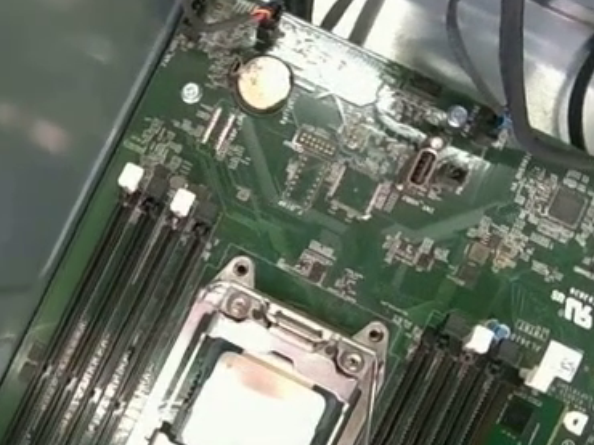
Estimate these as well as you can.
the spot at pixel 479,40 camera range: 0.269 metres.
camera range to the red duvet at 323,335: Not in the image.
